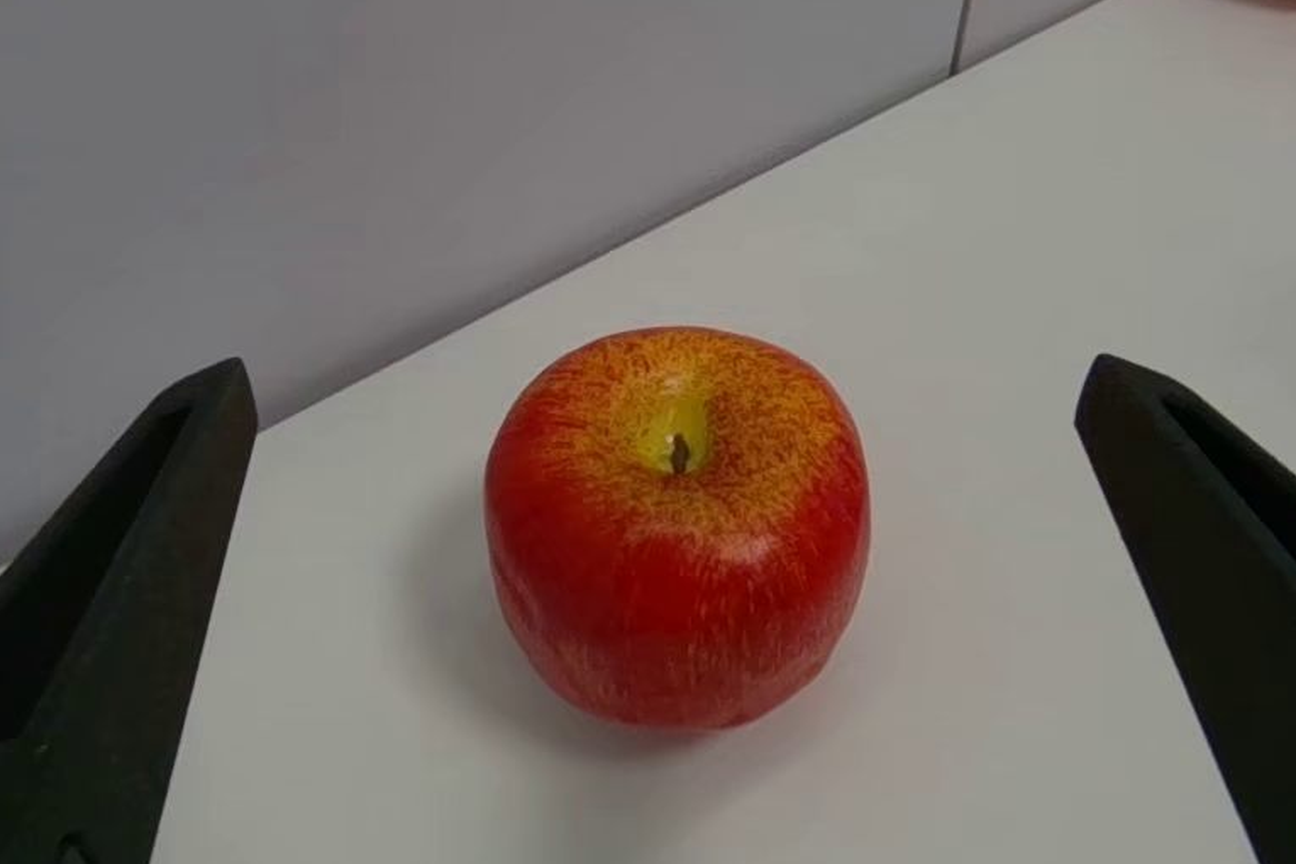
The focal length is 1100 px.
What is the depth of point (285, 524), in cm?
29.2
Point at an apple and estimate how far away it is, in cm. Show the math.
Pixel: (676, 475)
Opposite edges: (676, 327), (676, 729)
Size in pixels = 729 - 327 = 402 px
Actual size ≈ 8.1 cm
Distance from the camera = focal length * actual size / size in pixels = 1100 * 8.1 / 402 = 22.2 cm
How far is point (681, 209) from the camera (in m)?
0.359
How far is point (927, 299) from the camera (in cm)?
32.3
